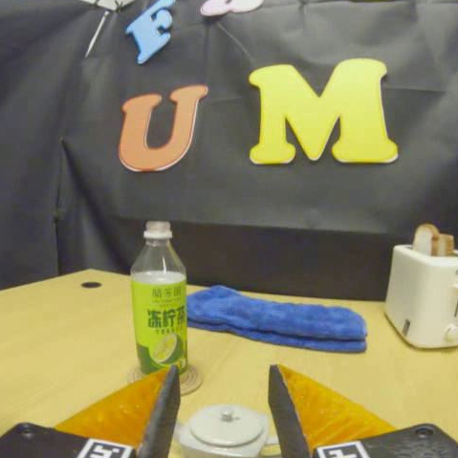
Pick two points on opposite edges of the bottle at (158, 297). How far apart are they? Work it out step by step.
Real span ≈ 5.8 cm
Edges: (131, 298), (186, 297)
Span in pixels = sqrt((186 - 131)^2 + (298 - 297)^2) = 55 px
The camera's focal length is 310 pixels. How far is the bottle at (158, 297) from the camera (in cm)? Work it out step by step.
Distance from the camera = focal length * real span / span in pixels = 310 * 5.8 / 55 = 32.7 cm
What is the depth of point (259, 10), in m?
0.75
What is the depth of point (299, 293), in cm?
72.6
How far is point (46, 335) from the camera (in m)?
0.44
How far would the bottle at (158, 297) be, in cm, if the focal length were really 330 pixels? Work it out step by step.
Distance from the camera = focal length * real span / span in pixels = 330 * 5.8 / 55 = 34.8 cm
